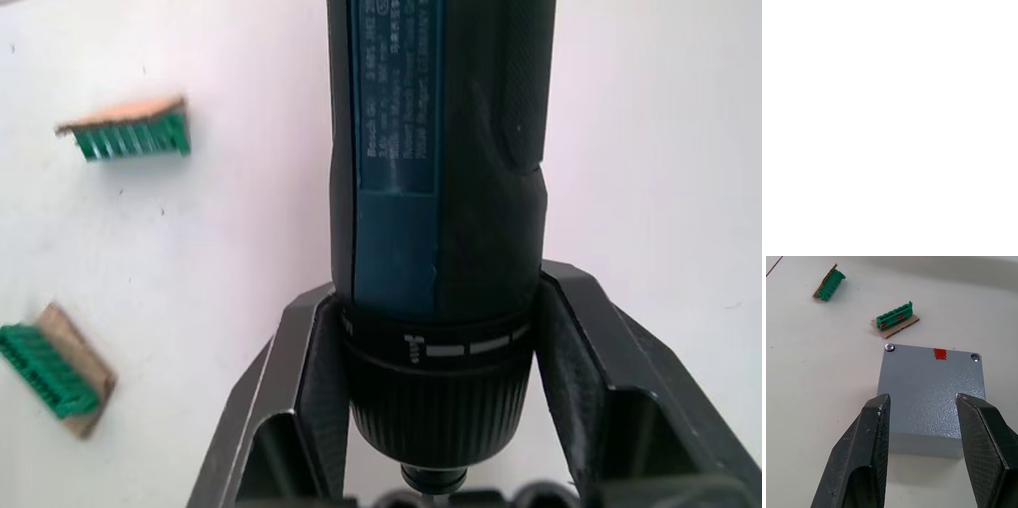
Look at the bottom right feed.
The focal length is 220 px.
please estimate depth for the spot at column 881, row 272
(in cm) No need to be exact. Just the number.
28
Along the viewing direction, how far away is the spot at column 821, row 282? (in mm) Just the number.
272
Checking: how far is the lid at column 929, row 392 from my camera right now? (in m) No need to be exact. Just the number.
0.15
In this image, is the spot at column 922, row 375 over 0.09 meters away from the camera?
yes
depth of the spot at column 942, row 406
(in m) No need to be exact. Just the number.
0.14
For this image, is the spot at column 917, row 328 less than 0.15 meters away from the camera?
no
